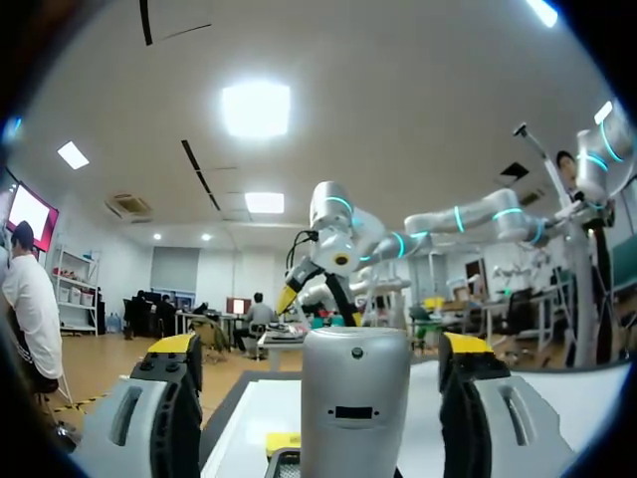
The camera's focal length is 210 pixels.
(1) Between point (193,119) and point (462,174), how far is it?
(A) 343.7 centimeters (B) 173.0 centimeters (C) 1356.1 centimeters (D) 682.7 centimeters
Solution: A
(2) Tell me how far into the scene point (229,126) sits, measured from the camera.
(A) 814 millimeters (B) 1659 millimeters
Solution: B
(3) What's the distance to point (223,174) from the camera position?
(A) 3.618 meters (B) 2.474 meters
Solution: B
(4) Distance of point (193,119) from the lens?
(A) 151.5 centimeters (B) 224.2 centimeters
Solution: A
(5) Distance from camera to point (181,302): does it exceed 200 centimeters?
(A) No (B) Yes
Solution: B
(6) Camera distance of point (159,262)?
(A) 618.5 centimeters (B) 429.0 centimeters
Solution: B
